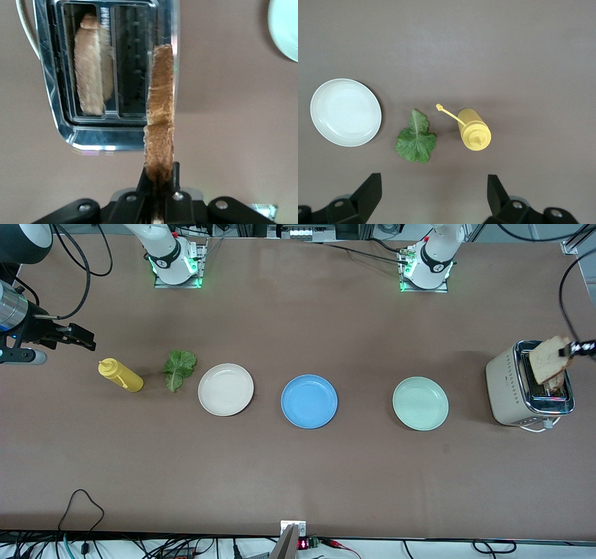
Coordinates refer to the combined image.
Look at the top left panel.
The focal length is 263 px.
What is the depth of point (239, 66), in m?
0.50
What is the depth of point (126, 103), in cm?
32.9
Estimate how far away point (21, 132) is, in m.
0.54
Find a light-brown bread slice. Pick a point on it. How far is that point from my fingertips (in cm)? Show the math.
Where the fingertips would meet: at (161, 177), depth ≈ 16.4 cm
Light-brown bread slice: at (161, 116), depth ≈ 13.9 cm
Forward = object depth - fingertip depth = 13.9 - 16.4 = -2.5 cm
Right of the fingertips ≈ 0.1 cm
Down from the fingertips ≈ -4.2 cm
Straight-line distance = sqrt(forward^2 + right^2 + down^2) = sqrt((-2.5)^2 + 0.1^2 + (-4.2)^2) = 4.9 cm
